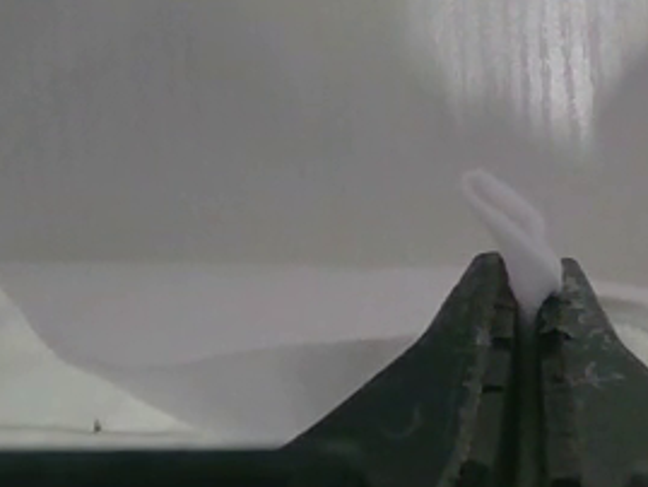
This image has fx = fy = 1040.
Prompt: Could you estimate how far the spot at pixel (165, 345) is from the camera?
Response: 0.224 meters

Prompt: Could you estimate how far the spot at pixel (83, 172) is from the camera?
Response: 0.213 meters

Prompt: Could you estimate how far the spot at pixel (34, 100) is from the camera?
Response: 0.209 meters

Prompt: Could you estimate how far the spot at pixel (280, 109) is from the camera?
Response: 0.207 meters

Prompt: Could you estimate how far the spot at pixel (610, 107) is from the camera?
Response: 0.203 meters

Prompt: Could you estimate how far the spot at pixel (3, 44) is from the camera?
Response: 0.206 meters

